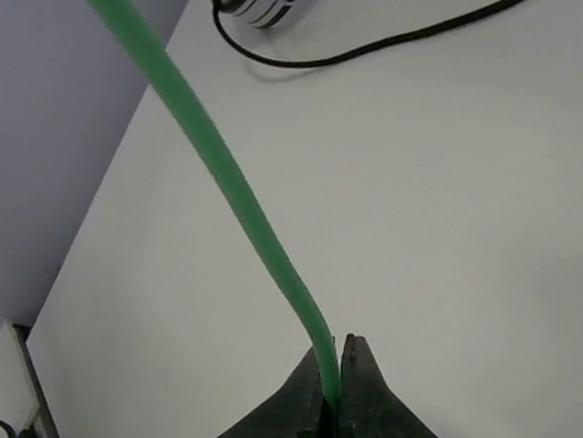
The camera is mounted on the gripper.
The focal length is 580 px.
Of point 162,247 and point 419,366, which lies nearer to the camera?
point 419,366

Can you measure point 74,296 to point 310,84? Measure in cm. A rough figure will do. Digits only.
33

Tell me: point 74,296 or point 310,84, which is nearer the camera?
point 310,84

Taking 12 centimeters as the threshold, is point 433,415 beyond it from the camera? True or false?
true

